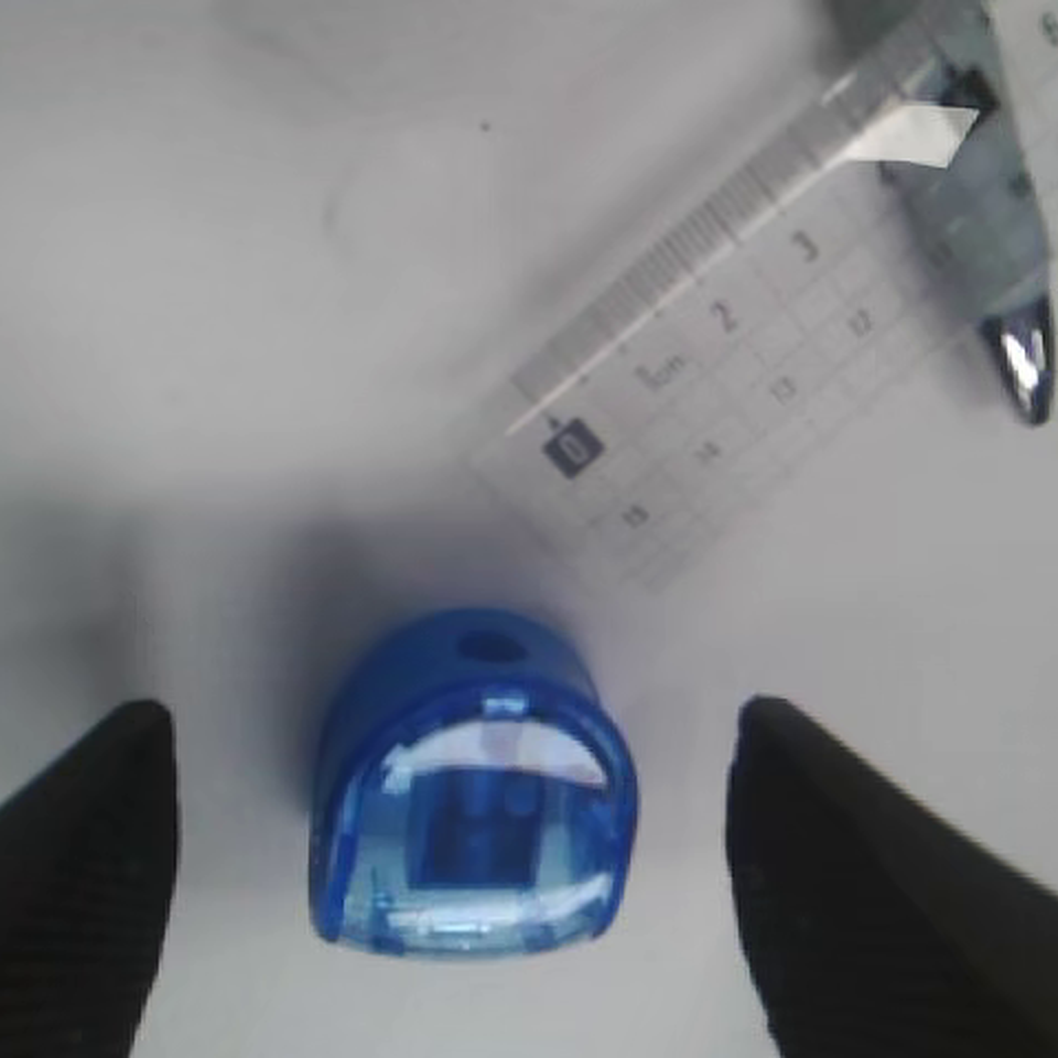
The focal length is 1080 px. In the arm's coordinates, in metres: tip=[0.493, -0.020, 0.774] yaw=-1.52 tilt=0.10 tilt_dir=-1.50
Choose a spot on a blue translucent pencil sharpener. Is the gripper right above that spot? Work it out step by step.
Blue translucent pencil sharpener: pixel (474, 805)
Going straight down, the gripper lands at: (455, 779)
Error right in the picture ≈ 0.002 m
Error up in the picture ≈ -0.001 m
Picture right, in the arm's axes = (cos(yaw), sin(yaw)) = (cos(-1.52), sin(-1.52)) = (0.051, -0.999)
Picture up, in the arm's axes = (-sin(yaw), cos(yaw)) = (0.999, 0.051)
Move = error right · picture right + error up · picture up = 0.002 · (0.051, -0.999) + (-0.001) · (0.999, 0.051) = (-0.001, -0.002) m
New position = tip + move = (0.493, -0.020) + (-0.001, -0.002) = (0.492, -0.022) m
Distance to move = √((-0.001)² + (-0.002)²) = 0.002 m
Lined up (within 0.02 m)? 0.002 < 0.02, so yes
